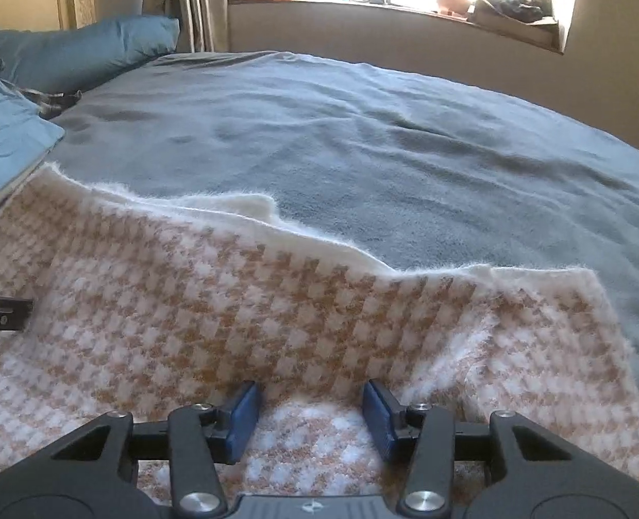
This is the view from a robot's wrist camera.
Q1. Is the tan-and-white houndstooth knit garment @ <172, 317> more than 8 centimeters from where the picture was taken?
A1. yep

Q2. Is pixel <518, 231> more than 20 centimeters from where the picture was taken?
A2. yep

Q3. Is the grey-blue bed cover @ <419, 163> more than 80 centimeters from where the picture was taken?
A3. nope

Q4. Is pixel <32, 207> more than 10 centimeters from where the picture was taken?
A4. yep

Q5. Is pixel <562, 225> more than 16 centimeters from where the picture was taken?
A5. yep

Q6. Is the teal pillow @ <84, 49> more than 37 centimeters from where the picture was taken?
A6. yep

